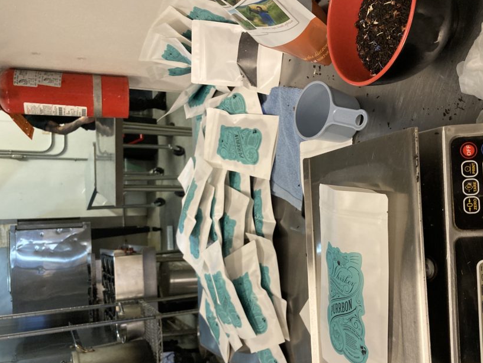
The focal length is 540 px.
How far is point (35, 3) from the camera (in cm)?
63.7
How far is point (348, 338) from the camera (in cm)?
47.5
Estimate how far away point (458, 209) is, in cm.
41.4
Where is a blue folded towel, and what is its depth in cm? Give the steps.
Location: (285, 145)
Edges: (281, 86), (293, 206)
Apparent span = sqrt((293 - 281)**2 + (206 - 86)**2) = 121 px
Real span ~ 16.3 cm
Depth = focal length * real span / apparent span = 540 * 16.3 / 121 = 72.7 cm
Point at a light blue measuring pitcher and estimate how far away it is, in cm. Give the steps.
Location: (327, 114)
Edges: (296, 107), (367, 122)
Apparent span = sqrt((367 - 296)**2 + (122 - 107)**2) = 73 px
Real span ~ 7.7 cm
Depth = focal length * real span / apparent span = 540 * 7.7 / 73 = 57.0 cm
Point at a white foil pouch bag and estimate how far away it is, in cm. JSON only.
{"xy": [354, 286], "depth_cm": 46.6}
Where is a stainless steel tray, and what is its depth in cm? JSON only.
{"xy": [403, 247], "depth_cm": 42.0}
